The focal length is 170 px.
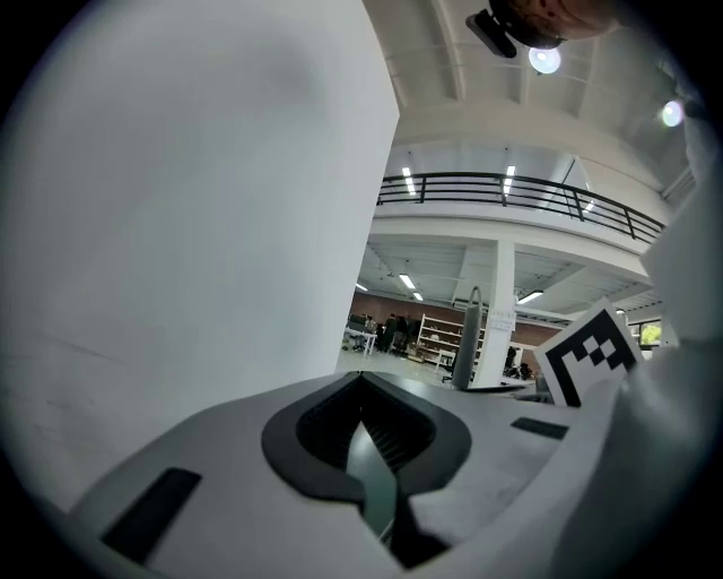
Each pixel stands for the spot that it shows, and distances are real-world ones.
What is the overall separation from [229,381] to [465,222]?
2603mm

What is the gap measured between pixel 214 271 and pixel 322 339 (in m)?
0.278

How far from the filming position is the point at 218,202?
0.542 feet

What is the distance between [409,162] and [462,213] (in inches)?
109.53

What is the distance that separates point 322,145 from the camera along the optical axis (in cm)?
29.1

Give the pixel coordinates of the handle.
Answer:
(467,336)

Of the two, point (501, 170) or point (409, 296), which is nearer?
point (501, 170)

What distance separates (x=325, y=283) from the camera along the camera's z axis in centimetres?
38.0

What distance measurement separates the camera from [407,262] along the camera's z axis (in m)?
3.976

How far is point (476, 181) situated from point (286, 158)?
3.514 meters

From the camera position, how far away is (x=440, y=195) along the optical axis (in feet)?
8.758

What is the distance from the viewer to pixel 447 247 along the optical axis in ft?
9.122

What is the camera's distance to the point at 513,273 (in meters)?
1.642

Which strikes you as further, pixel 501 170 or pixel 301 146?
pixel 501 170

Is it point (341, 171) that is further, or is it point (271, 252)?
point (341, 171)

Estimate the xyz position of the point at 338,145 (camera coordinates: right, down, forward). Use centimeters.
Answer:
(-5.1, -34.1, 32.9)

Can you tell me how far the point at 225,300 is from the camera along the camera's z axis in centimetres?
19.6

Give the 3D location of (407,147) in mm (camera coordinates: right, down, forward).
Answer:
(1105, -3337, 3238)
